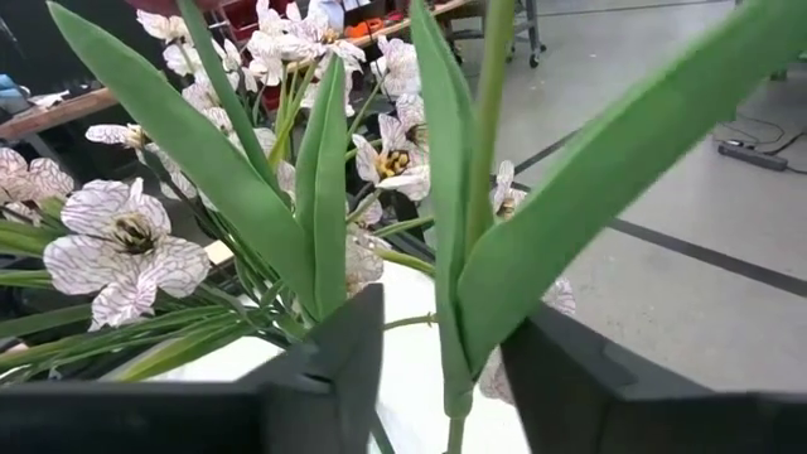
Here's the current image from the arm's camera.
- Give the fingertip-relative position of the green tulip stem near [450, 377], gripper frame. Answer in a sentence.
- Head 0.1 cm right, 1.7 cm down and 1.1 cm back.
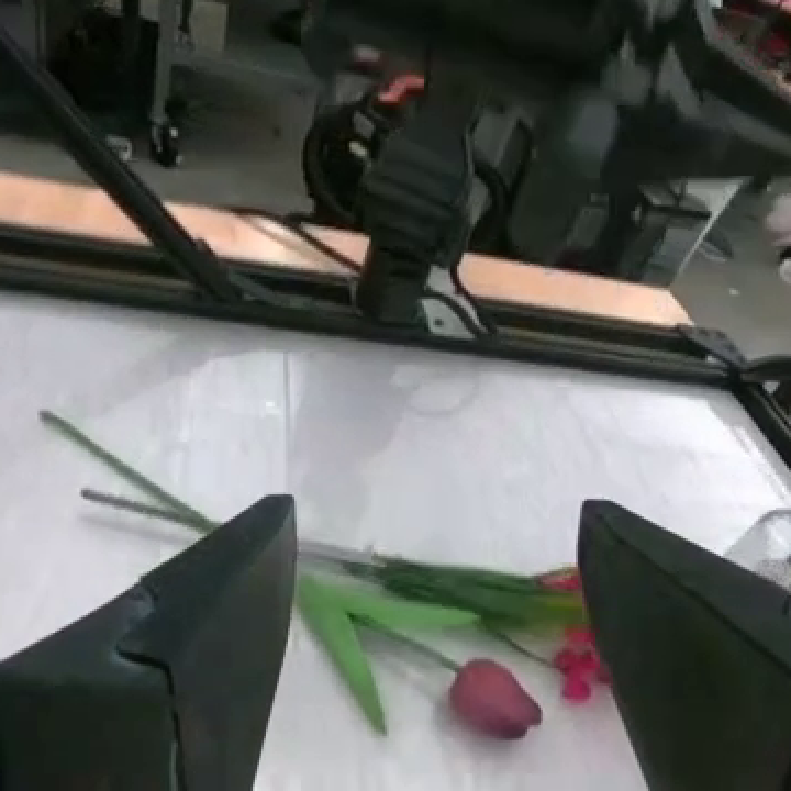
- Give the fingertip-relative position of the maroon tulip near [493, 697], gripper frame. Answer in a sentence.
- Head 4.7 cm right, 20.2 cm down and 17.7 cm forward.
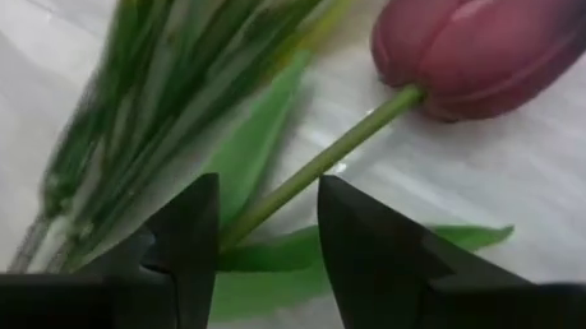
- Give the fingertip-relative position of the dark maroon tulip, gripper frame. Answer in a sentence.
- Head 3.8 cm right, 4.5 cm up and 2.0 cm back.
